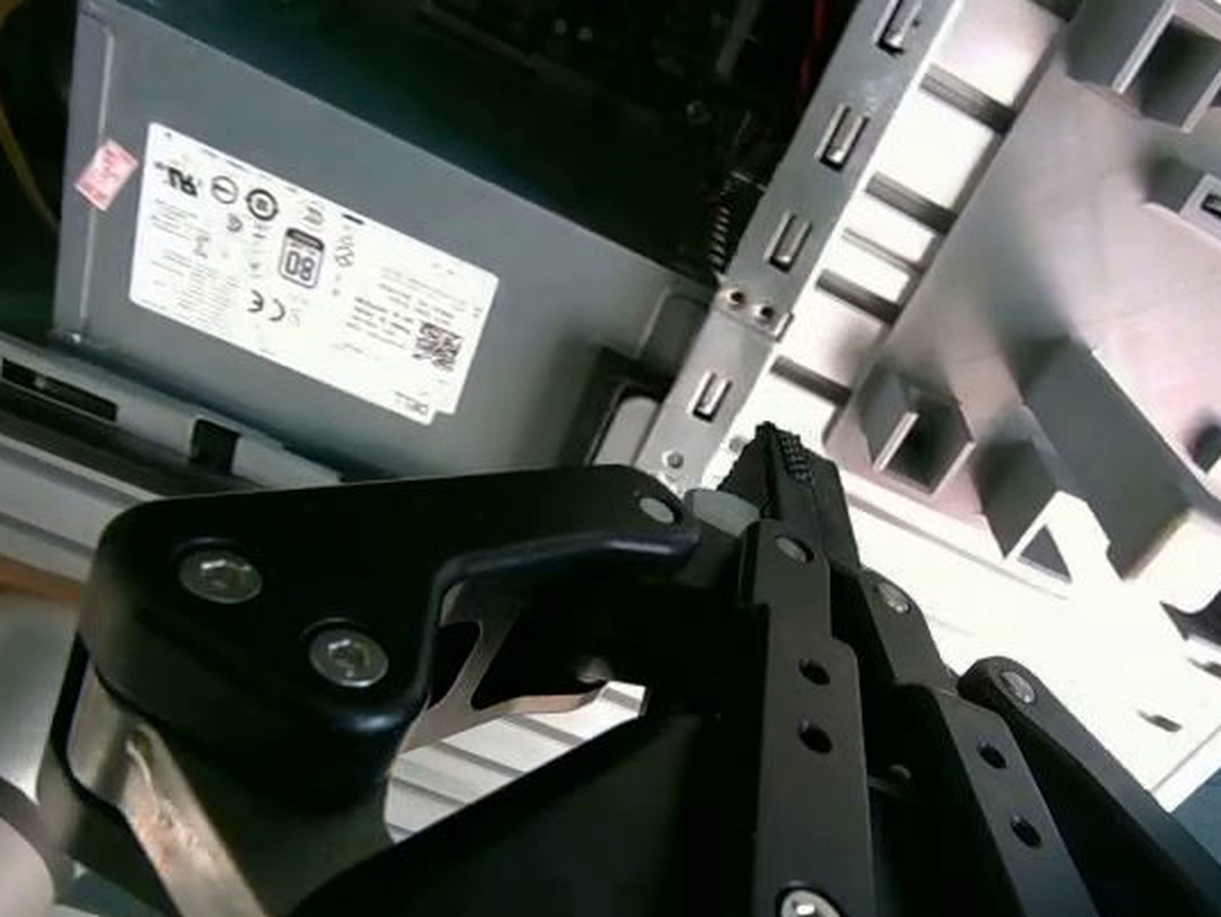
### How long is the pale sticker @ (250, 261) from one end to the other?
0.078 m.

